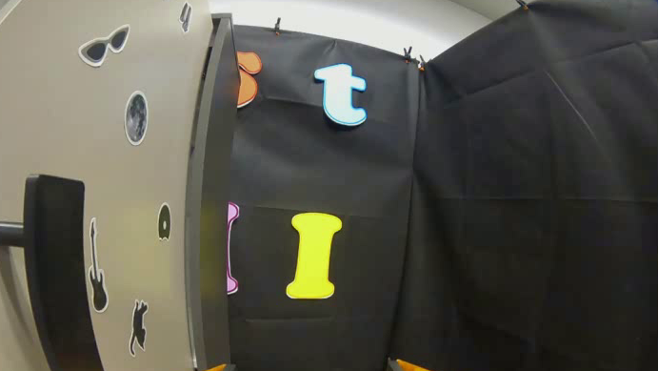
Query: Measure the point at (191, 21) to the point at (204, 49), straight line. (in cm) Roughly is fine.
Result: 9 centimetres
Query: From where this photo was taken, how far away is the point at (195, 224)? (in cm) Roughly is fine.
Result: Looks like 36 centimetres.
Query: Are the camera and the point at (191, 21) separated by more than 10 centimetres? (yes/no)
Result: yes
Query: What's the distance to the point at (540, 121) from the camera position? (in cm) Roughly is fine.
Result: Around 60 centimetres.
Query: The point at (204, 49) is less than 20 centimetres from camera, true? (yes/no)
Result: no
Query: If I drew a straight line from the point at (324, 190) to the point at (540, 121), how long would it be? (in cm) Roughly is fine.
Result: Close to 67 centimetres.
